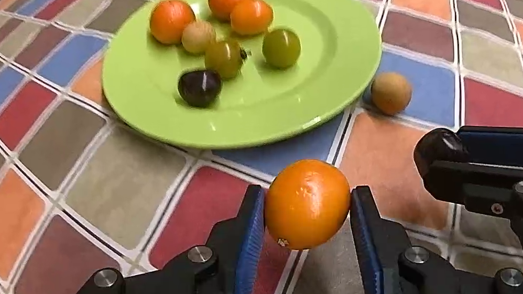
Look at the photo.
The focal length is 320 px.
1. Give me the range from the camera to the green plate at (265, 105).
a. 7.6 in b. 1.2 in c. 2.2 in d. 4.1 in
a
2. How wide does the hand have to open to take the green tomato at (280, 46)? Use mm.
26 mm
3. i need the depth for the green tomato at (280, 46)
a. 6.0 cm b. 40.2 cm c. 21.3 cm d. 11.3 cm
c
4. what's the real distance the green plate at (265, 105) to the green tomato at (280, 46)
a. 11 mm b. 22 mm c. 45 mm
c
